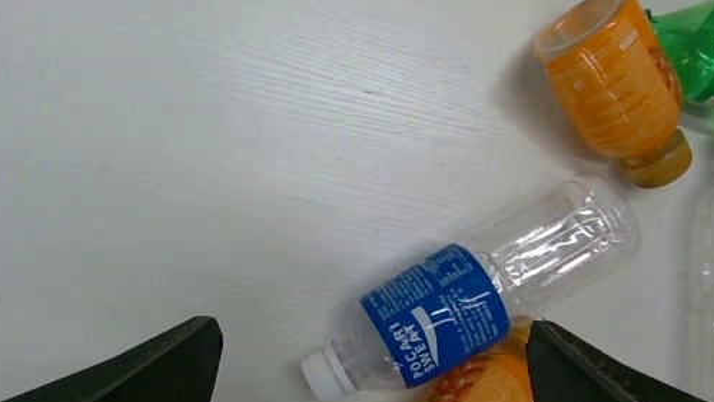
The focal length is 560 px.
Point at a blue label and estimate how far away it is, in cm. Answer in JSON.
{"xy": [438, 314], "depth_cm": 29.8}
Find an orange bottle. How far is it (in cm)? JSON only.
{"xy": [613, 77], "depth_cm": 30.6}
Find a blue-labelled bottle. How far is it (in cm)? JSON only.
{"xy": [560, 241], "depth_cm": 33.4}
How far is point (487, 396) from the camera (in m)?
0.311
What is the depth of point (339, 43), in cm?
33.7
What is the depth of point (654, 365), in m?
0.397
